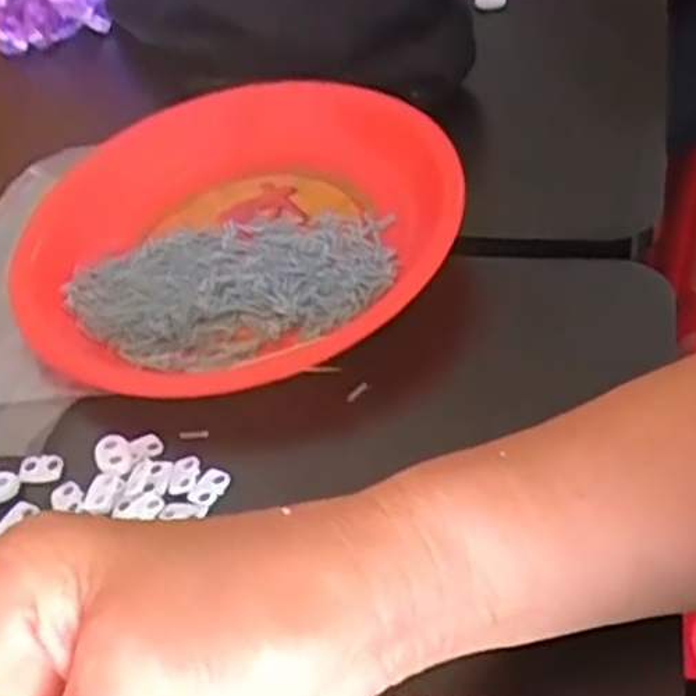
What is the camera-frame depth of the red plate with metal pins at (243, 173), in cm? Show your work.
Edges: (11, 313), (460, 164)
Actual span across the view ≈ 24.4 cm
Span in the image = sqrt((460 - 11)^2 + (313 - 164)^2) = 473 px
Focal length ≈ 910 px
Depth = focal length * actual span / span in the image = 910 * 24.4 / 473 = 46.9 cm
